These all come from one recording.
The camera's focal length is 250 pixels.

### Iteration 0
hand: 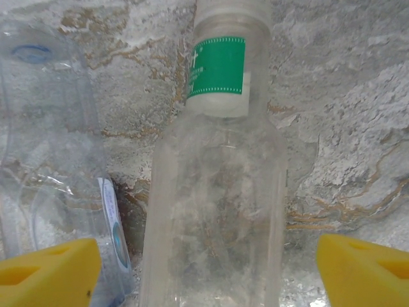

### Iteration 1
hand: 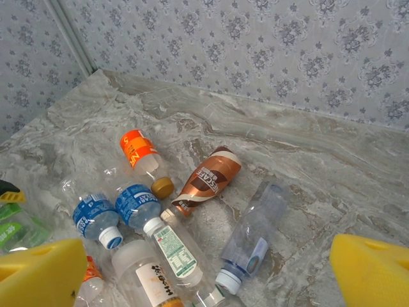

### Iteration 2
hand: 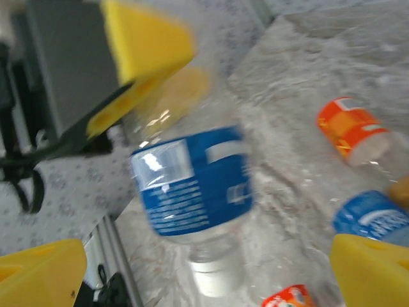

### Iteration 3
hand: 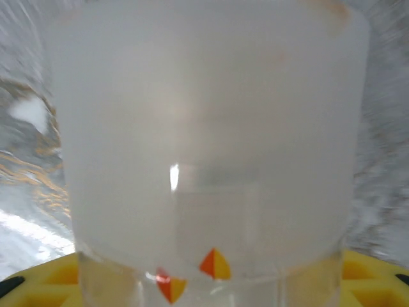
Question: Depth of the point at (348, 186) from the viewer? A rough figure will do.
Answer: ~18 centimetres

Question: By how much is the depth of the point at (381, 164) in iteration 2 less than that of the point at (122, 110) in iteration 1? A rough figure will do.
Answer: 35 centimetres

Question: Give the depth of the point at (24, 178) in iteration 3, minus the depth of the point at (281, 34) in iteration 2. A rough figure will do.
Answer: -47 centimetres

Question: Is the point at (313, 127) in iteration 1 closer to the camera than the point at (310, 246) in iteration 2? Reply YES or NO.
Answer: NO

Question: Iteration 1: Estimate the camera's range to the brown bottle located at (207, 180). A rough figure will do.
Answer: ~42 centimetres

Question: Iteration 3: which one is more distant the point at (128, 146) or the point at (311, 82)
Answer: the point at (311, 82)

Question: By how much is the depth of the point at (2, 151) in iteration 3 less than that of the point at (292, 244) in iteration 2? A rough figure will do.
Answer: 19 centimetres

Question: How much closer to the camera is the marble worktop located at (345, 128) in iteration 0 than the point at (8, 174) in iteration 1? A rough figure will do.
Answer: 42 centimetres

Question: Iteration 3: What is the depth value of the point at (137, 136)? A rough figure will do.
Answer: ~14 centimetres

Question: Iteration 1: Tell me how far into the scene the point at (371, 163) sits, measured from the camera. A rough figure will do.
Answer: ~46 centimetres

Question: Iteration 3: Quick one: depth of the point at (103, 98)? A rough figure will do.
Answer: ~14 centimetres

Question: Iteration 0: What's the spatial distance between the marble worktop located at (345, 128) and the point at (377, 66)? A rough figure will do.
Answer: ~4 centimetres

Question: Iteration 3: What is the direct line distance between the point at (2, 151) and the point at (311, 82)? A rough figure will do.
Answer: ~19 centimetres

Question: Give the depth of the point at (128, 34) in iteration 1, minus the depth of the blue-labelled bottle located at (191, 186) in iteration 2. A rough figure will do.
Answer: 57 centimetres

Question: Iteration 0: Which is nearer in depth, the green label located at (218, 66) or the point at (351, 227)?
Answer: the green label located at (218, 66)

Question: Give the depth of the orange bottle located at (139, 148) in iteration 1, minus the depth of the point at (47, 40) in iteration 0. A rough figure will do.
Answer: 30 centimetres

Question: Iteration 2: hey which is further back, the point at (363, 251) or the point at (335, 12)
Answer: the point at (335, 12)

